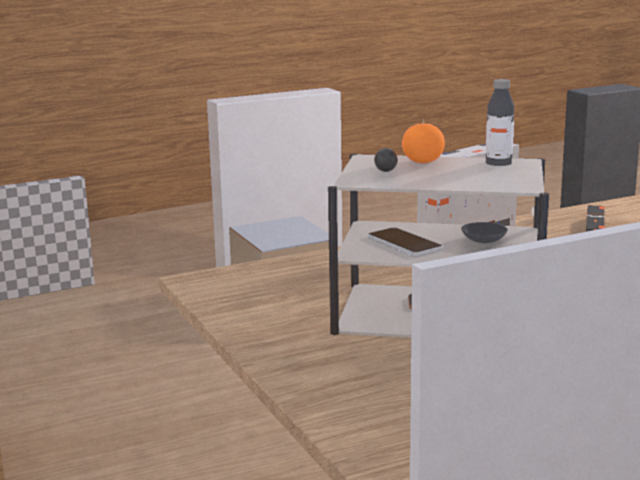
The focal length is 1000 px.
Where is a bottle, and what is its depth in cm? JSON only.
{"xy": [500, 125], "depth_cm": 188.1}
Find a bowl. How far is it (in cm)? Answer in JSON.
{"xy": [484, 231], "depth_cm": 195.2}
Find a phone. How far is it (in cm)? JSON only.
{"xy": [405, 241], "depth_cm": 190.1}
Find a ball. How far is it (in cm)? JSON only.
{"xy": [385, 159], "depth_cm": 185.3}
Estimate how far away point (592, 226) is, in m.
2.35
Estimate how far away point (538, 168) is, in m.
1.88
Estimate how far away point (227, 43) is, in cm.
533.7
